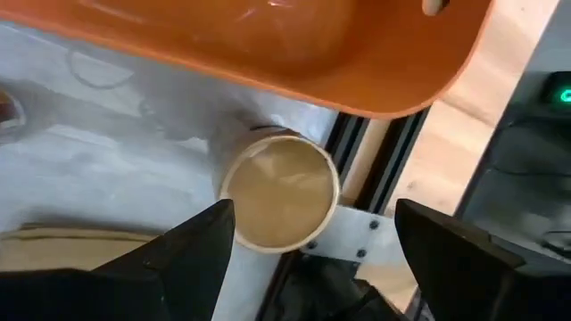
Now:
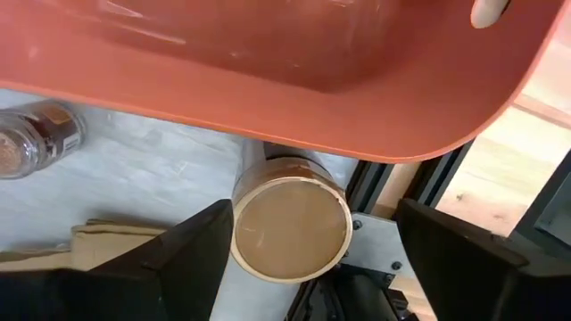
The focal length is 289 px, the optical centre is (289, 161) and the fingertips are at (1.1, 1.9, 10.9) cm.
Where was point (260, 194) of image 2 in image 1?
[244, 162]
